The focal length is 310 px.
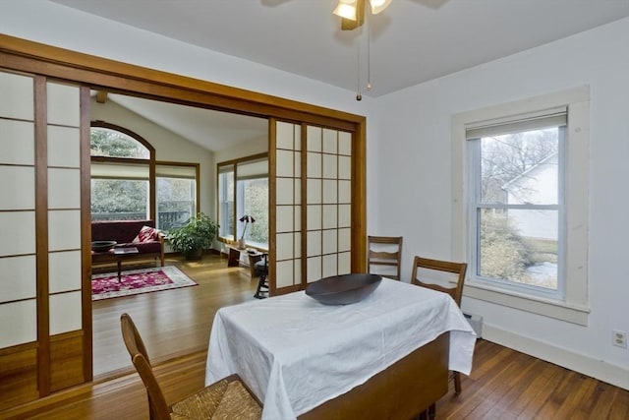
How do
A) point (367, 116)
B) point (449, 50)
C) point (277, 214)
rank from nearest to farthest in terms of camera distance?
point (449, 50), point (277, 214), point (367, 116)

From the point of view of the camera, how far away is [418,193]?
3.39 m

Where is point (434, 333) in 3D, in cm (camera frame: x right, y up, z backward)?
(65, -67, -166)

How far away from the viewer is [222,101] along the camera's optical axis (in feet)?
8.68

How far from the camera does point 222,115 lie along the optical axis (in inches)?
212

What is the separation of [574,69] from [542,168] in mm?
769

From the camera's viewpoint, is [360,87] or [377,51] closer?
[377,51]

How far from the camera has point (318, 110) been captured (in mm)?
3211

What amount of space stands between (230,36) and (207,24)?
0.21 meters

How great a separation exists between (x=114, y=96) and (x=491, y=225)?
7195 mm

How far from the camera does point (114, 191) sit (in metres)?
6.69

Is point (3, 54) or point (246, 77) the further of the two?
point (246, 77)

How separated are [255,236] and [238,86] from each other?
4.18m

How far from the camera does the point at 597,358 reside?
2.24 metres

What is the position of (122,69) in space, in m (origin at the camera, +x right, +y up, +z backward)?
(-1.34, 0.98, -2.13)

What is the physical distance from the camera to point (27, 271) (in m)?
1.94

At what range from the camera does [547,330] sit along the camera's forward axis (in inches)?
98.3

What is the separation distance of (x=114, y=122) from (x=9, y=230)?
563cm

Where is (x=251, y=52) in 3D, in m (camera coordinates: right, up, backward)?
(-0.54, 1.34, -2.61)

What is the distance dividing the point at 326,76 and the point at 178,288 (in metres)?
3.65

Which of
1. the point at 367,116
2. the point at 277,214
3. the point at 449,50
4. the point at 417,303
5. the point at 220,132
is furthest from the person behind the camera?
the point at 220,132

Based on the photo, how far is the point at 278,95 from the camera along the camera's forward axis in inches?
115

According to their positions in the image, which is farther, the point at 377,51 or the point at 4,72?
the point at 377,51
